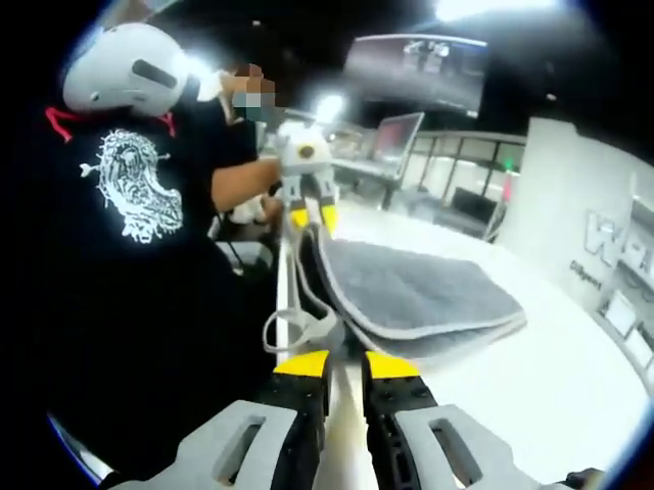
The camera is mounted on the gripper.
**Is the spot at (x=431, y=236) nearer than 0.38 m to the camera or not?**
no

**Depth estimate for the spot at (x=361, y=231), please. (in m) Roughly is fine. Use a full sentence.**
The depth of the spot at (x=361, y=231) is 0.44 m.

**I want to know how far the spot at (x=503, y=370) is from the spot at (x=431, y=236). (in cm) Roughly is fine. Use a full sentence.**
The spot at (x=503, y=370) and the spot at (x=431, y=236) sit about 50 cm from each other.

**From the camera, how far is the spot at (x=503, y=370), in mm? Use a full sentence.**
The z-distance from the camera to the spot at (x=503, y=370) is 151 mm.

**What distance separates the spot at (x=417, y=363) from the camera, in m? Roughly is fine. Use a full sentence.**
From the viewpoint of this photo, the spot at (x=417, y=363) is 0.15 m away.

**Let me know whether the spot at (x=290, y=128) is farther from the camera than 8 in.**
yes

